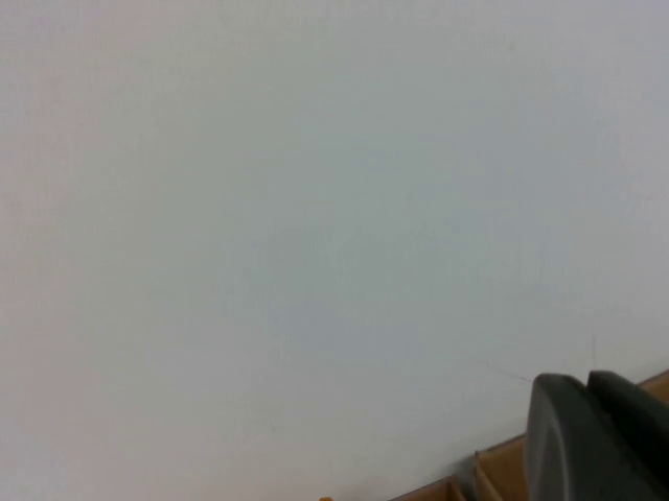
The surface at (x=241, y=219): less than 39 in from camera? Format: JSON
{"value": true}
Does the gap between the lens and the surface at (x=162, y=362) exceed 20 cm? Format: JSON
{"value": true}
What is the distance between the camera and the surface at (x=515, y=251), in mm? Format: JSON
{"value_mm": 470}
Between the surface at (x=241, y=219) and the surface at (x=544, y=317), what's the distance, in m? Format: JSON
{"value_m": 0.262}
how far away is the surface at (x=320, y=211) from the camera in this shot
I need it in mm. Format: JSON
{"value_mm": 412}
